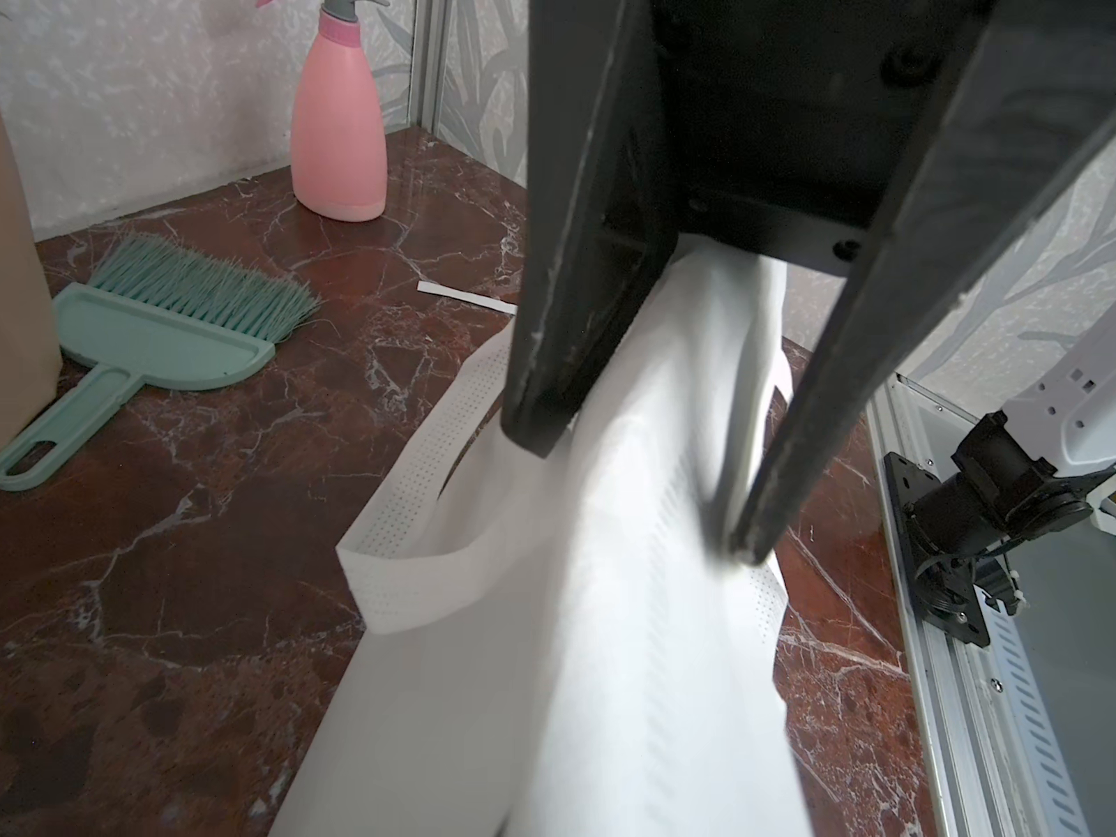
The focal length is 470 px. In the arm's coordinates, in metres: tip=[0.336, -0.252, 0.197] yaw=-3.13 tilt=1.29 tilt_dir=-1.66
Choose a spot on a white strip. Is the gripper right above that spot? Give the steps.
White strip: at (480, 300)
Going straight down, the gripper lands at: (468, 824)
Offset right in the image ≈ -0.063 m, ignoring height (the point only appears right of the landing spot because of the viewpoint)
Offset up in the image ≈ 0.377 m
Image right, in the arm's axes = (cos(yaw), sin(yaw)) = (cos(-3.13), sin(-3.13)) = (-1.000, -0.012)
Image up, in the arm's axes = (-sin(yaw), cos(yaw)) = (0.012, -1.000)
Move = offset right · image right + offset up · image up = -0.063 · (-1.000, -0.012) + 0.377 · (0.012, -1.000) = (0.068, -0.376) m
New position = tip + move = (0.336, -0.252) + (0.068, -0.376) = (0.404, -0.628) m
Distance to move = √(0.068² + (-0.376)²) = 0.382 m
Lined up (within 0.02 m)? 0.382 ≥ 0.02, so no
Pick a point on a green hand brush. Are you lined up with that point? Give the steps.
Green hand brush: at (178, 321)
Going straight down, the gripper lands at: (468, 824)
Offset right in the image ≈ -0.244 m
Offset up in the image ≈ 0.237 m
Image right, in the arm's axes = (cos(yaw), sin(yaw)) = (cos(-3.13), sin(-3.13)) = (-1.000, -0.012)
Image up, in the arm's axes = (-sin(yaw), cos(yaw)) = (0.012, -1.000)
Move = offset right · image right + offset up · image up = -0.244 · (-1.000, -0.012) + 0.237 · (0.012, -1.000) = (0.247, -0.234) m
New position = tip + move = (0.336, -0.252) + (0.247, -0.234) = (0.583, -0.486) m
Distance to move = √(0.247² + (-0.234)²) = 0.340 m
Lined up (within 0.02 m)? 0.340 ≥ 0.02, so no
